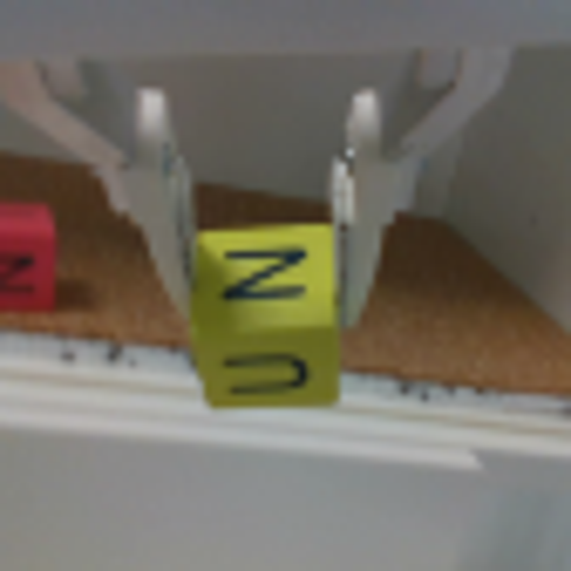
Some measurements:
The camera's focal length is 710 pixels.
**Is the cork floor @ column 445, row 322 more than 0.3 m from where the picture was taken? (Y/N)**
Y

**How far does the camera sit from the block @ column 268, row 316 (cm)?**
16.8 cm

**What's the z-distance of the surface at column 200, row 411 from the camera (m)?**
0.273 m

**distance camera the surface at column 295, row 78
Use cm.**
55.0 cm

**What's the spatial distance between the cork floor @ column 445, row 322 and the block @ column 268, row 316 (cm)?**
22.0 cm

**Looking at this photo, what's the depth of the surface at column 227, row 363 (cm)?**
17.7 cm

